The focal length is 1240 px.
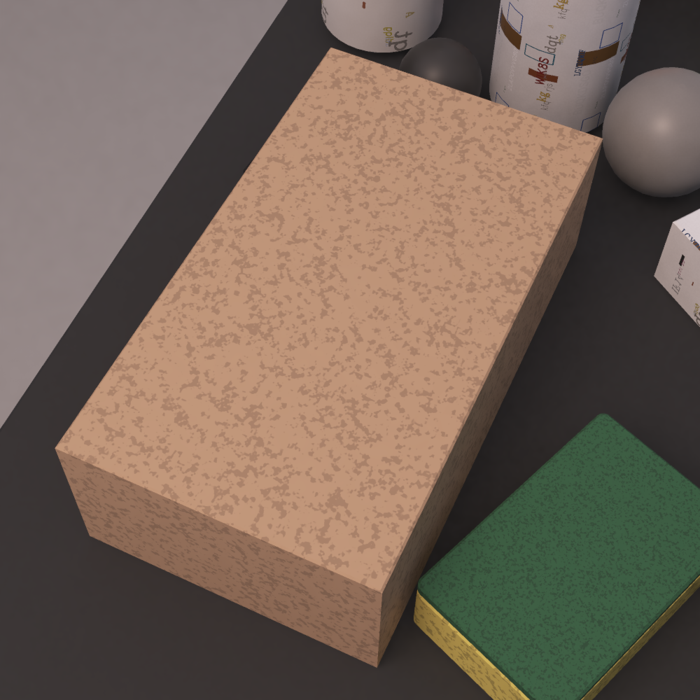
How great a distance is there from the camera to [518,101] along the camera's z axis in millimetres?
569

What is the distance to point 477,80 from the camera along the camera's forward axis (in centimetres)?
56.9

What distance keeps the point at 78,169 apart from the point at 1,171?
0.107m

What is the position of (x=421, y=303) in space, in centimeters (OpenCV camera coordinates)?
(2.6, -1.7, 44.7)

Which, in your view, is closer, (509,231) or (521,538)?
(521,538)

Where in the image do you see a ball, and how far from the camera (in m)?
(656, 132), 0.525 m

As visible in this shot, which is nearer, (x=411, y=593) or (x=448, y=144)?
(x=411, y=593)

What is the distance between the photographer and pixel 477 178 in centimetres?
48.0

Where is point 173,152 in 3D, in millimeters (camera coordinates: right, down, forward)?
(-248, -276, 1739)

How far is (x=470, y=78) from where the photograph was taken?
56.4cm

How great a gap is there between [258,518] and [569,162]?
192 mm

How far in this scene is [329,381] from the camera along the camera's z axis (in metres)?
0.429

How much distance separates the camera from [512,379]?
51.0 cm

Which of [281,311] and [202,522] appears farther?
[281,311]

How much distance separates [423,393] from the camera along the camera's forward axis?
0.426 metres

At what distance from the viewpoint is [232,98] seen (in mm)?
600

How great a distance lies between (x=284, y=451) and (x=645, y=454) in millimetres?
136

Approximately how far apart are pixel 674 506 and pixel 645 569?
0.091ft
